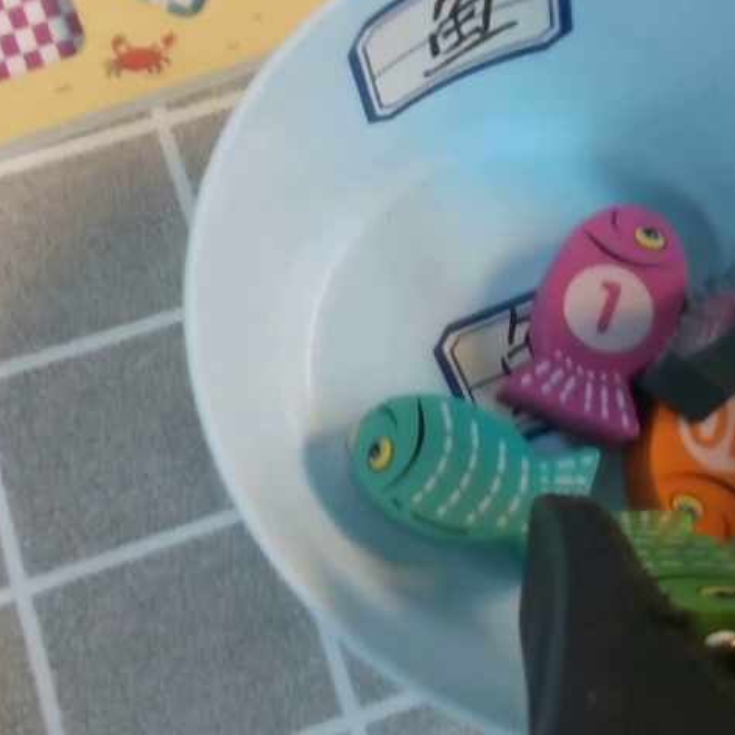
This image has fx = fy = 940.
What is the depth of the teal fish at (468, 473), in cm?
15.4
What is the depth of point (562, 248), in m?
0.164
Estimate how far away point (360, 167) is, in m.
0.168
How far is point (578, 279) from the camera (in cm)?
16.1
